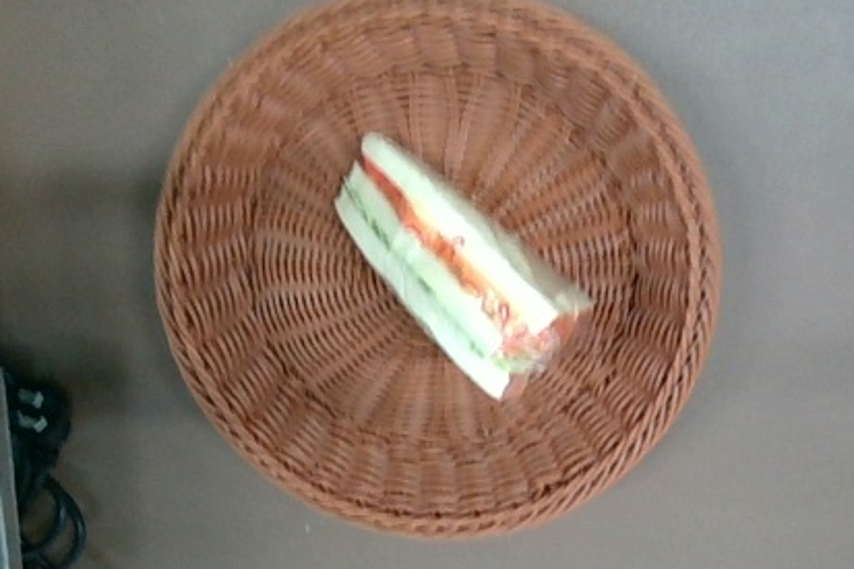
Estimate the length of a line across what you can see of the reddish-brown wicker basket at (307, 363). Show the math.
Real size: about 28.7 cm
Opposite edges: (156, 259), (718, 259)
Apparent size = 718 - 156 = 562 px
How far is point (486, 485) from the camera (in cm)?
47.7
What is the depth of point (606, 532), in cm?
53.1
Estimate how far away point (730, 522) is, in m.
0.524
